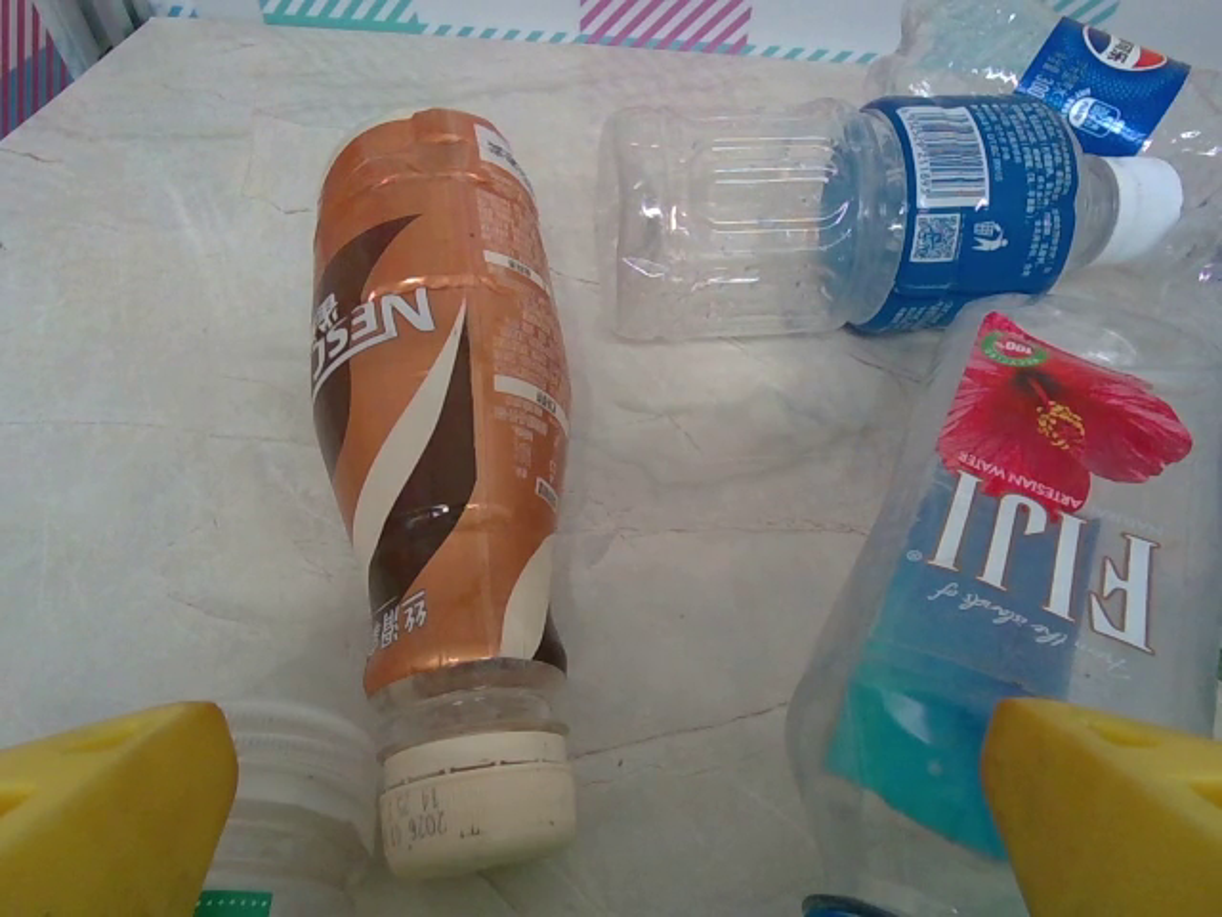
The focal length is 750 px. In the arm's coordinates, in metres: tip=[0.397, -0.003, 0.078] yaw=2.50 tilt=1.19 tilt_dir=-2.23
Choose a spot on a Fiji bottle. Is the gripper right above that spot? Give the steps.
Fiji bottle: at (1014, 574)
Spot straight below the gripper: (591, 868)
Error right in the picture ≈ 0.065 m
Error up in the picture ≈ 0.028 m
Picture right, in the arm's axes = (cos(yaw), sin(yaw)) = (cos(2.50), sin(2.50)) = (-0.801, 0.598)
Picture up, in the arm's axes = (-sin(yaw), cos(yaw)) = (-0.598, -0.801)
Move = error right × picture right + error up × picture up = 0.065 × (-0.801, 0.598) + 0.028 × (-0.598, -0.801) = (-0.069, 0.016) m
Goal = tip + move = (0.397, -0.003) + (-0.069, 0.016) = (0.328, 0.013) m
Distance to move = √((-0.069)² + 0.016²) = 0.071 m
Lined up (within 0.02 m)? 0.071 ≥ 0.02, so no
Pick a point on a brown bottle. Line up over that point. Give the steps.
Brown bottle: at (443, 438)
Spot straight below the gripper: (591, 868)
Error right in the picture ≈ -0.029 m
Error up in the picture ≈ 0.059 m
Picture right, in the arm's axes = (cos(yaw), sin(yaw)) = (cos(2.50), sin(2.50)) = (-0.801, 0.598)
Picture up, in the arm's axes = (-sin(yaw), cos(yaw)) = (-0.598, -0.801)
Move = error right × picture right + error up × picture up = -0.029 × (-0.801, 0.598) + 0.059 × (-0.598, -0.801) = (-0.012, -0.065) m
Goal = tip + move = (0.397, -0.003) + (-0.012, -0.065) = (0.385, -0.068) m
Distance to move = √((-0.012)² + (-0.065)²) = 0.066 m
Lined up already (within 0.02 m)? 0.066 ≥ 0.02, so no
